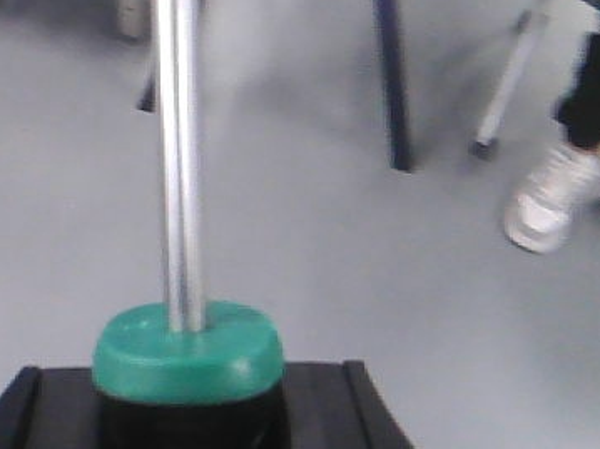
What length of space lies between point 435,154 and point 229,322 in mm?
1674

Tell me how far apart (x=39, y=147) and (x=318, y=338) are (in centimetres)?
67.6

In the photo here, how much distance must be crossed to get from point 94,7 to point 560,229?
45.01 inches

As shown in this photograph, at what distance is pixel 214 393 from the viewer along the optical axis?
0.093m

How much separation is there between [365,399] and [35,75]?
1771 mm

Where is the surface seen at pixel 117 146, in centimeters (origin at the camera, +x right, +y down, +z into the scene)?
(-36.6, -16.0, 163.8)

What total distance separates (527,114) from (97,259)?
1006 millimetres

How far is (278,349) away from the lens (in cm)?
10.7

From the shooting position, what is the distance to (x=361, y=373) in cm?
10.9

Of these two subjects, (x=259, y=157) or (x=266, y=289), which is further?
(x=259, y=157)

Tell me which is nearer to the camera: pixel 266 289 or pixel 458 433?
pixel 458 433

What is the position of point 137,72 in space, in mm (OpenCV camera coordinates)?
(-356, -337, 1793)

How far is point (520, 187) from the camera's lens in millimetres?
1675

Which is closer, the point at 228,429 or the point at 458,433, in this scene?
the point at 228,429

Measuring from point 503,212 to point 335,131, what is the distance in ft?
1.222

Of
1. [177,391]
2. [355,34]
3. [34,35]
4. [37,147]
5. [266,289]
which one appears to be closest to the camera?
[177,391]

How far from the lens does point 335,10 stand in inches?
80.88

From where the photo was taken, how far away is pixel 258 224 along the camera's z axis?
1.558 metres

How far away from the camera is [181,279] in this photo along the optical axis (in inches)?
4.12

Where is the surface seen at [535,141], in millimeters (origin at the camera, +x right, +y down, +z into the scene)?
(493, -178, 1830)

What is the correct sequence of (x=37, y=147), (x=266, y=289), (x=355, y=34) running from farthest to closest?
(x=355, y=34)
(x=37, y=147)
(x=266, y=289)

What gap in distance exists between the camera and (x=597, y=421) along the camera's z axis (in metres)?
1.398

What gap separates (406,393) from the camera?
54.03 inches
